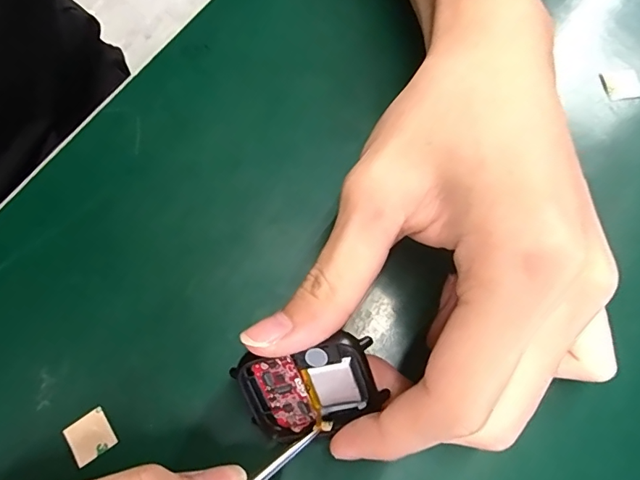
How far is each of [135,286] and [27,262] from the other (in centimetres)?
4.9

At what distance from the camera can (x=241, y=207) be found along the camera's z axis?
0.19m

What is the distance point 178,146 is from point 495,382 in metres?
0.16

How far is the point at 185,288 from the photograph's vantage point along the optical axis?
0.591 ft

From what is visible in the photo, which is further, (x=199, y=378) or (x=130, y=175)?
(x=130, y=175)

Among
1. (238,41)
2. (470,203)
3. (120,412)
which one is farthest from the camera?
(238,41)

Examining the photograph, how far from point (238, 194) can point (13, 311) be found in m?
0.10

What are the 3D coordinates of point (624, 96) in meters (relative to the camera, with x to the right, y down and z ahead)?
(0.138, -0.066, 0.212)

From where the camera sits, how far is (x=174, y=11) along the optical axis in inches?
46.13

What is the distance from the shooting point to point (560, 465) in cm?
15.9

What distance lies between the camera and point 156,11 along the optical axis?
116.5cm

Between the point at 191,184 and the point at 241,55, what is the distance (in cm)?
7.4

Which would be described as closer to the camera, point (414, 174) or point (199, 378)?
point (414, 174)

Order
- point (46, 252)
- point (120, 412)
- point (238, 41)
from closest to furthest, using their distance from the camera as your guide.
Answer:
point (120, 412)
point (46, 252)
point (238, 41)

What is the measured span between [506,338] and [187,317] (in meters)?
0.12

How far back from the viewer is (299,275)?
18.4 cm

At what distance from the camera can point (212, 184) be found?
19.5 centimetres

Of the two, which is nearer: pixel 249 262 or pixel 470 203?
pixel 470 203

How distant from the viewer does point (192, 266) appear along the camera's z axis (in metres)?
0.18

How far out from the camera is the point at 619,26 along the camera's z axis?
0.742 ft

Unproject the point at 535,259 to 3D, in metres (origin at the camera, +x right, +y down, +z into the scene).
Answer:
(0.052, 0.005, 0.112)

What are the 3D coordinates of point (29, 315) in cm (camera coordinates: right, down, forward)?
(-11.8, 3.1, 17.6)

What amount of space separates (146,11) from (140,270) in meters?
1.22
